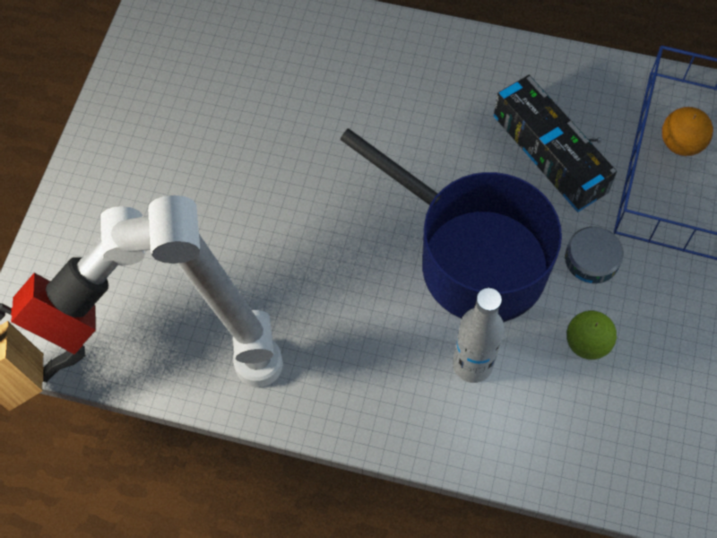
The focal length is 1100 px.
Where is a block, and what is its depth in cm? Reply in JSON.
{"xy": [18, 367], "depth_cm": 145.1}
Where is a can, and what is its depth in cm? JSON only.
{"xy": [593, 255], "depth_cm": 165.9}
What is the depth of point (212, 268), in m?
1.294
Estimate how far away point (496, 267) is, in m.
1.684
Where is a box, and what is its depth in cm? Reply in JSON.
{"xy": [554, 143], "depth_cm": 170.7}
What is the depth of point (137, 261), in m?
1.415
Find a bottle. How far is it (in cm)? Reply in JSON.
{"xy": [479, 338], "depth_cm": 147.1}
